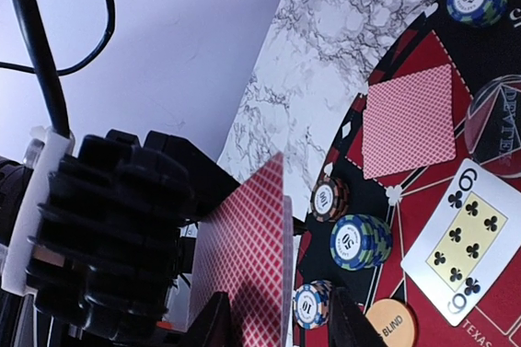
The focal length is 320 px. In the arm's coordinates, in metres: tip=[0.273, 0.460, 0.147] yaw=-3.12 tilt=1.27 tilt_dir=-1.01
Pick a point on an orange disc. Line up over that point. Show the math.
Orange disc: pixel (389, 316)
Where the gripper would land: (468, 284)
Offset right in the image ≈ -0.063 m
Offset up in the image ≈ -0.014 m
Image right, in the arm's axes = (cos(yaw), sin(yaw)) = (cos(-3.12), sin(-3.12)) = (-1.000, -0.022)
Image up, in the arm's axes = (-sin(yaw), cos(yaw)) = (0.022, -1.000)
Move = offset right * image right + offset up * image up = -0.063 * (-1.000, -0.022) + (-0.014) * (0.022, -1.000) = (0.063, 0.015) m
Goal = tip + move = (0.273, 0.460) + (0.063, 0.015) = (0.336, 0.475) m
Length of the move = sqrt(0.063^2 + 0.015^2) = 0.065 m
Lined up already (within 0.02 m)? 0.065 >= 0.02, so no
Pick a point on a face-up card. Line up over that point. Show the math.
Face-up card: pixel (483, 219)
Where the gripper would land: (468, 284)
Offset right in the image ≈ 0.017 m
Offset up in the image ≈ 0.037 m
Image right, in the arm's axes = (cos(yaw), sin(yaw)) = (cos(-3.12), sin(-3.12)) = (-1.000, -0.022)
Image up, in the arm's axes = (-sin(yaw), cos(yaw)) = (0.022, -1.000)
Move = offset right * image right + offset up * image up = 0.017 * (-1.000, -0.022) + 0.037 * (0.022, -1.000) = (-0.016, -0.037) m
Goal = tip + move = (0.273, 0.460) + (-0.016, -0.037) = (0.257, 0.423) m
Length of the move = sqrt((-0.016)^2 + (-0.037)^2) = 0.040 m
Lined up already (within 0.02 m)? 0.040 >= 0.02, so no
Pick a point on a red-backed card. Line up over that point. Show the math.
Red-backed card: pixel (408, 113)
Where the gripper would land: (468, 284)
Offset right in the image ≈ -0.020 m
Offset up in the image ≈ 0.131 m
Image right, in the arm's axes = (cos(yaw), sin(yaw)) = (cos(-3.12), sin(-3.12)) = (-1.000, -0.022)
Image up, in the arm's axes = (-sin(yaw), cos(yaw)) = (0.022, -1.000)
Move = offset right * image right + offset up * image up = -0.020 * (-1.000, -0.022) + 0.131 * (0.022, -1.000) = (0.023, -0.131) m
Goal = tip + move = (0.273, 0.460) + (0.023, -0.131) = (0.296, 0.329) m
Length of the move = sqrt(0.023^2 + (-0.131)^2) = 0.133 m
Lined up already (within 0.02 m)? 0.133 >= 0.02, so no
